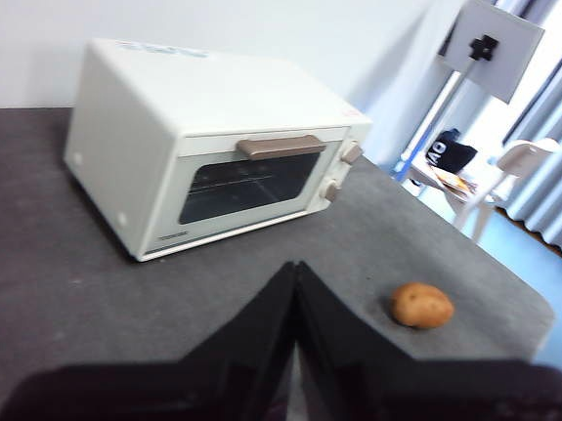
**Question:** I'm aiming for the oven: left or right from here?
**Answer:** left

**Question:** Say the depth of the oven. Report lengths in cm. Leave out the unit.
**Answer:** 47.3

